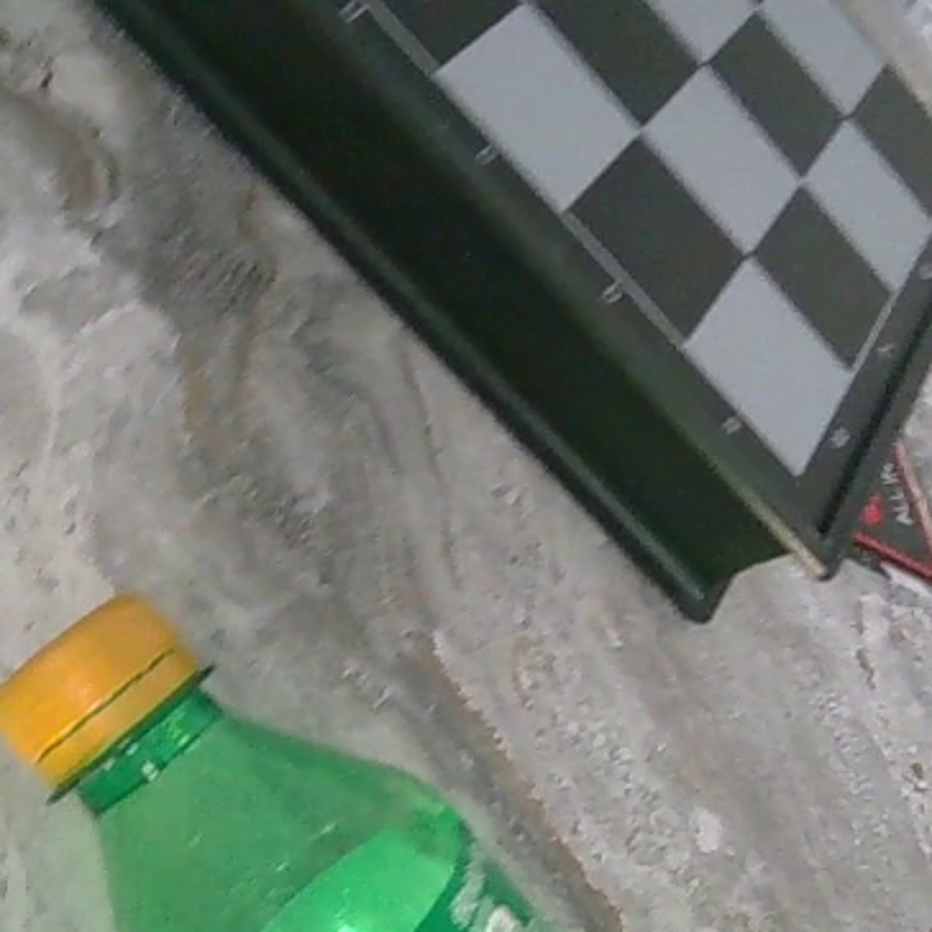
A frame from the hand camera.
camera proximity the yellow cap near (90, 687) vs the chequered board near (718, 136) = the yellow cap
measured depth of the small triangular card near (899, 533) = 299 millimeters
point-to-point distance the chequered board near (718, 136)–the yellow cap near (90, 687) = 210 millimeters
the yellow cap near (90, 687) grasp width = 16 millimeters
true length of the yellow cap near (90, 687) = 28 millimeters
